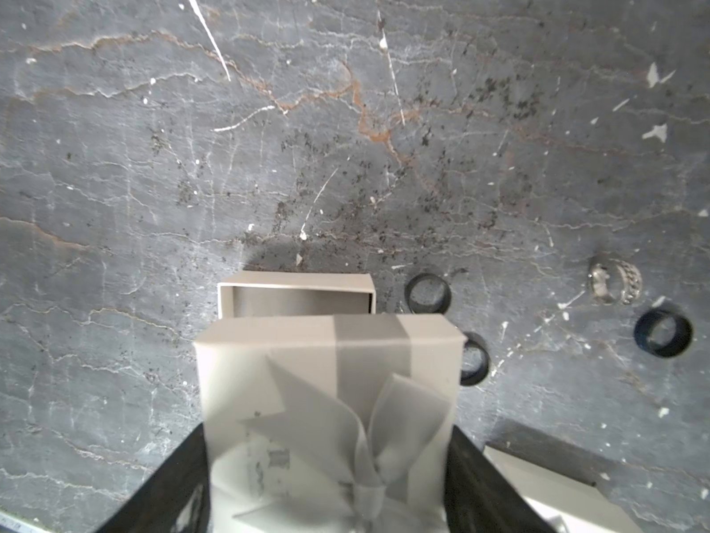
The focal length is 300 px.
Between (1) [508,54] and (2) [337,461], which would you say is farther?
(1) [508,54]

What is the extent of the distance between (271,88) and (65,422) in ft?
0.721

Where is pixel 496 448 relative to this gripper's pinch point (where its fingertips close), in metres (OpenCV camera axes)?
(0.090, 0.049, 0.088)

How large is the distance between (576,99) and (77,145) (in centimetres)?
25.1

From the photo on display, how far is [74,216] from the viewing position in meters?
0.150

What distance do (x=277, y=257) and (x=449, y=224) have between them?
9.2 cm

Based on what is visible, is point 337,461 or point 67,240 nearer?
point 337,461

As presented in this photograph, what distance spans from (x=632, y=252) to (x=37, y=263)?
32.0 cm

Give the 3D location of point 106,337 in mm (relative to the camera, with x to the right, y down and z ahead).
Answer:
(-144, 38, 162)

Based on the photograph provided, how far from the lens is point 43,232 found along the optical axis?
0.493 ft

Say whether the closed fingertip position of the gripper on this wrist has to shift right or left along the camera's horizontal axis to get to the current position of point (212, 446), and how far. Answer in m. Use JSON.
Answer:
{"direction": "left", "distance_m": 0.031}

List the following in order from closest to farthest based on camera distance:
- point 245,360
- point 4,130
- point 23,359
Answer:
point 245,360 < point 4,130 < point 23,359

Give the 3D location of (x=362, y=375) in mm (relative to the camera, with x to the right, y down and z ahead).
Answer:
(1, 26, 76)

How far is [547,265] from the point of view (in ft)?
0.542

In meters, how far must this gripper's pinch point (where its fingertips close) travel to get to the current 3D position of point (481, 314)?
0.108

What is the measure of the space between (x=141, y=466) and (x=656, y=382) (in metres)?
0.305

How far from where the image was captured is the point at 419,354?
7.9 centimetres

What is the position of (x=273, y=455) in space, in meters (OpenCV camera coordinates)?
(-0.022, 0.046, 0.076)

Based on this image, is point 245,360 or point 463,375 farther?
point 463,375

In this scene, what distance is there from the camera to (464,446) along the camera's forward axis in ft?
0.286

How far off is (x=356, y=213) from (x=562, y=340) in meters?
0.131

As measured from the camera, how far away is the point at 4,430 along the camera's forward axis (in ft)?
0.554

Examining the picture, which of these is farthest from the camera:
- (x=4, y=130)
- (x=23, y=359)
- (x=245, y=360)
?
(x=23, y=359)

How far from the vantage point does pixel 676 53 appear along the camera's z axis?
0.151 meters

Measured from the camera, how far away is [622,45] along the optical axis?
0.489 ft

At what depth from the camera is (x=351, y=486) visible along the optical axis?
78 millimetres

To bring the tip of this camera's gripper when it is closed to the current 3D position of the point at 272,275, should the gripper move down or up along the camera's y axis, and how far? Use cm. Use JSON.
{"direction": "up", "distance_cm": 4.6}
